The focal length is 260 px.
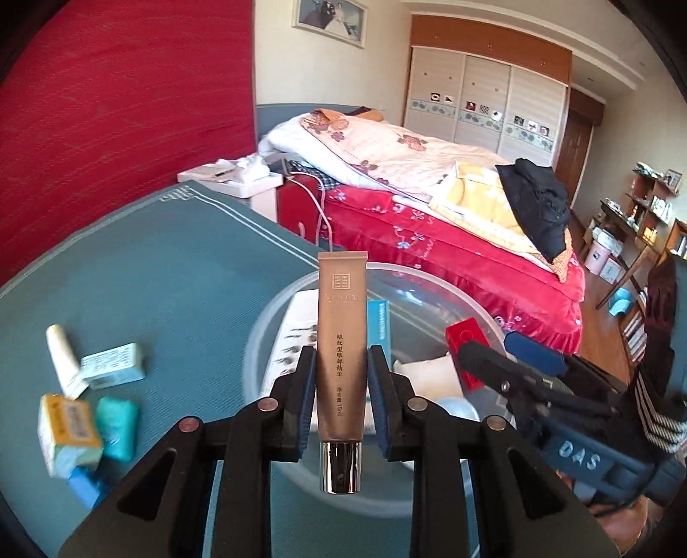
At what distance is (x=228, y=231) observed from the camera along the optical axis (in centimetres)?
37.1

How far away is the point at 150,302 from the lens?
0.248 m

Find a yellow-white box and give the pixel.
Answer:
(66, 429)

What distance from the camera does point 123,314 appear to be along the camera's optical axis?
22.7cm

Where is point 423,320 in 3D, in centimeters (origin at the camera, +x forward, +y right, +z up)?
(27.1, 9.3, -3.6)

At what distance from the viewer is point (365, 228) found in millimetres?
1348

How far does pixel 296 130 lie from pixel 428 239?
99.4 centimetres

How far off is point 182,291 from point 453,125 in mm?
3995

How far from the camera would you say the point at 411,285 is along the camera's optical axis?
0.908 feet

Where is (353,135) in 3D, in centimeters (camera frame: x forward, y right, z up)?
(137.4, 9.6, 89.3)

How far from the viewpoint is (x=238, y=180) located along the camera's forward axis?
0.859 meters

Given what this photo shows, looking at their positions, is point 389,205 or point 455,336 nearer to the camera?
point 455,336

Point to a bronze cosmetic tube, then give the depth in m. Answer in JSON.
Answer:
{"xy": [342, 338], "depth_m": 0.116}

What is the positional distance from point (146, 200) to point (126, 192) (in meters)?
0.710

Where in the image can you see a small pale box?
[114,365]

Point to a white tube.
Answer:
[62,358]

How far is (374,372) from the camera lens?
9.7cm

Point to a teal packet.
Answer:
(117, 421)

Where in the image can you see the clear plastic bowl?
(275,317)

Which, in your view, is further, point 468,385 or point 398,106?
point 398,106

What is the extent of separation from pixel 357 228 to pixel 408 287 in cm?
113.0

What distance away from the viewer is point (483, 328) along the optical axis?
23.3 cm

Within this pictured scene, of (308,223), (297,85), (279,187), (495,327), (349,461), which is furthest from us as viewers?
(297,85)
